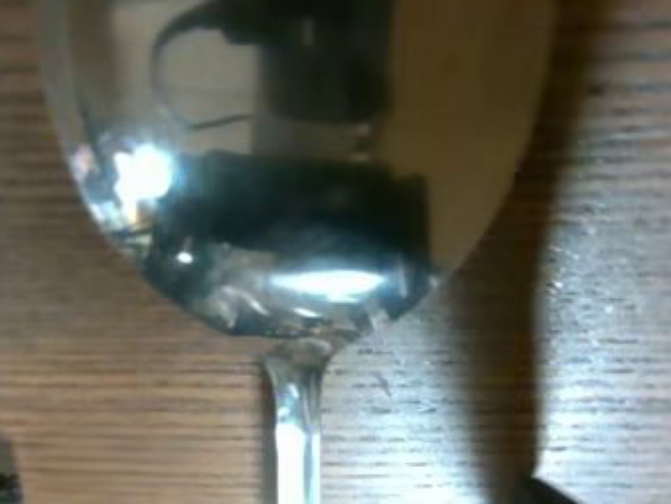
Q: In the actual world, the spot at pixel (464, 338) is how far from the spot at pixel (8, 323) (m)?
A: Roughly 0.059m in a straight line.
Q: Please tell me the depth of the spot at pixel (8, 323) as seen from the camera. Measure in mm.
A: Depth: 78mm.
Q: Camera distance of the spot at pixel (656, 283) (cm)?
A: Around 8.1cm.
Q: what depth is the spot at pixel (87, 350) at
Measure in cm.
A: Close to 8.1cm.
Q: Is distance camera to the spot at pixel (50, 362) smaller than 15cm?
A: yes
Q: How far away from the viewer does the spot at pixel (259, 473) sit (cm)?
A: Roughly 9.5cm from the viewpoint.
